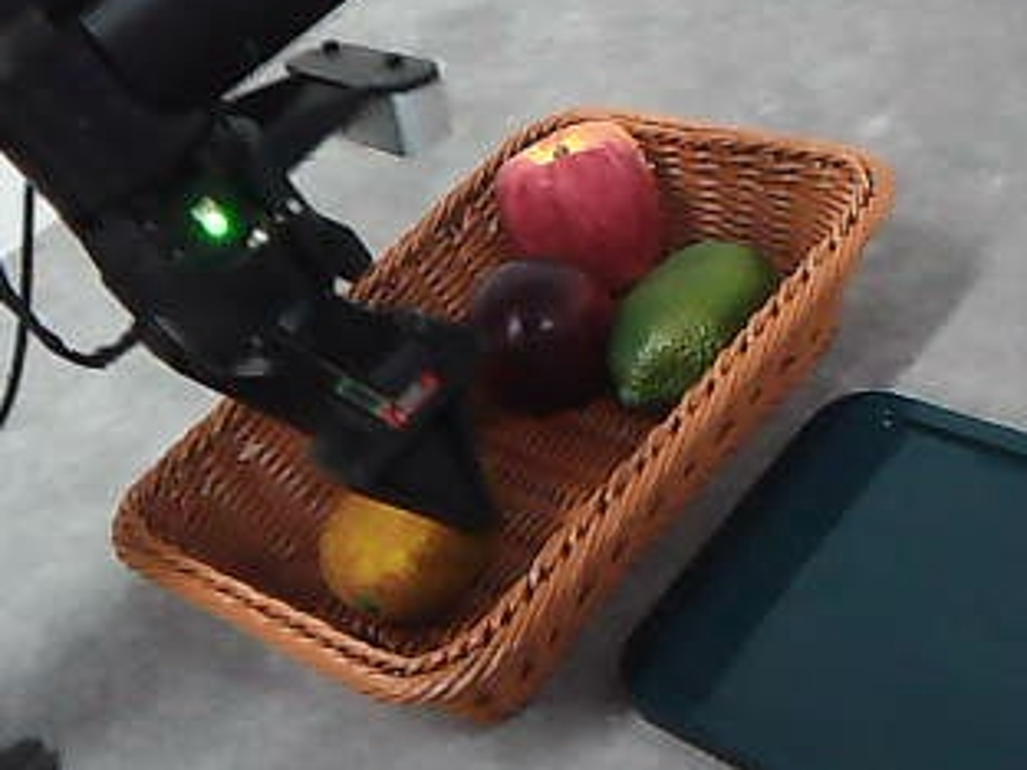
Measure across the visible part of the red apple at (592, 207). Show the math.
True span ≈ 6.3 cm
Endpoints: (522, 248), (654, 173)
Apparent span = √((654 - 522)² + (248 - 173)²) = 152 px
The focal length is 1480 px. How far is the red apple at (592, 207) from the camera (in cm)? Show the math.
Depth = focal length · true span / apparent span = 1480 · 6.3 / 152 = 61.3 cm
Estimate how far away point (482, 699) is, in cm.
49.0
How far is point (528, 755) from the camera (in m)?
0.500
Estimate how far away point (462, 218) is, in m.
0.646
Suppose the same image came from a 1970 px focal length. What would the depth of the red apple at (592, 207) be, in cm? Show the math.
Depth = focal length · true span / apparent span = 1970 · 6.3 / 152 = 81.7 cm
